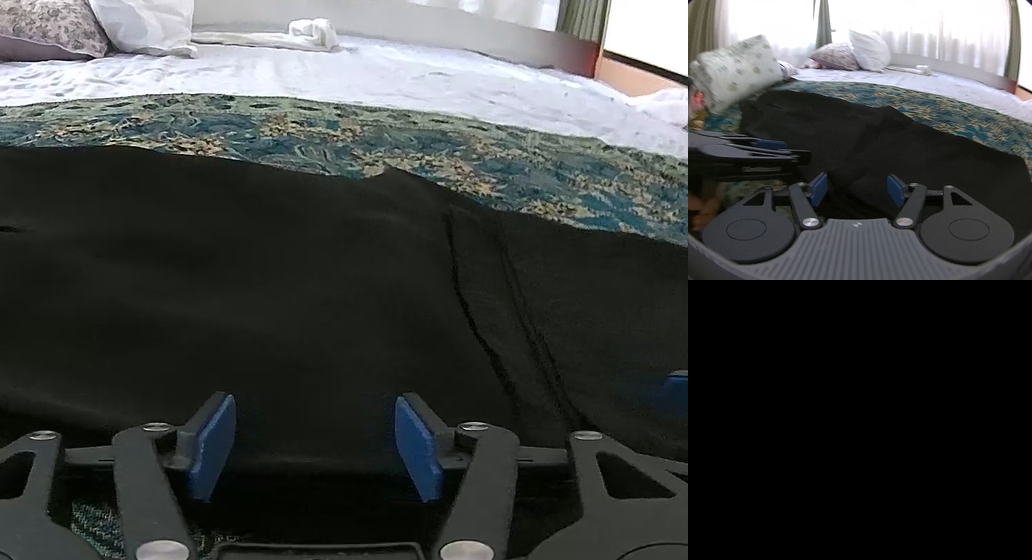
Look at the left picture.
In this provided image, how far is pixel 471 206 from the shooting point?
34.1cm

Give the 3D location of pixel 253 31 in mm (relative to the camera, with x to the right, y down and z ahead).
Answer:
(-283, -801, 1518)

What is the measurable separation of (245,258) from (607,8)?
1888mm

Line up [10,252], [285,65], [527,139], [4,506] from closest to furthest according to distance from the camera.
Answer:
[4,506]
[10,252]
[527,139]
[285,65]

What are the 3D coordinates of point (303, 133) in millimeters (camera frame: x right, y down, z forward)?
(-39, -144, 497)

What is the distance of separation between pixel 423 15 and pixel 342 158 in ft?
4.712

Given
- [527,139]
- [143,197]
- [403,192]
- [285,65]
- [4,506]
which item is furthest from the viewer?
[285,65]

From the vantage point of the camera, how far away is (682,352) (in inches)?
9.40

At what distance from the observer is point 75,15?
87.8 cm

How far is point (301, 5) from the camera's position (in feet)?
4.989

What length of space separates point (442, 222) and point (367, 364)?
0.145 m

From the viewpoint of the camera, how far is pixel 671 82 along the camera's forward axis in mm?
1266

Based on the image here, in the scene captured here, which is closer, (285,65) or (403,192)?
(403,192)

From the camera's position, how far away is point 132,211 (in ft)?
0.793

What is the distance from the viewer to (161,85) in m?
0.667

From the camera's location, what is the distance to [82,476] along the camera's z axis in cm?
8.6

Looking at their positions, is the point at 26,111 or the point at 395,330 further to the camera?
the point at 26,111

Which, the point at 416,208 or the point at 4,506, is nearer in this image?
the point at 4,506

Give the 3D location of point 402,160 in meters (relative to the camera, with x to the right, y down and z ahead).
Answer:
(0.054, -0.109, 0.465)

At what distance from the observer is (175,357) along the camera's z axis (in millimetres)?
178

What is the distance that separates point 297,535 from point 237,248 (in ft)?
0.467

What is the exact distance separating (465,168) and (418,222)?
0.647 ft

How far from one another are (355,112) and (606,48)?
57.97 inches
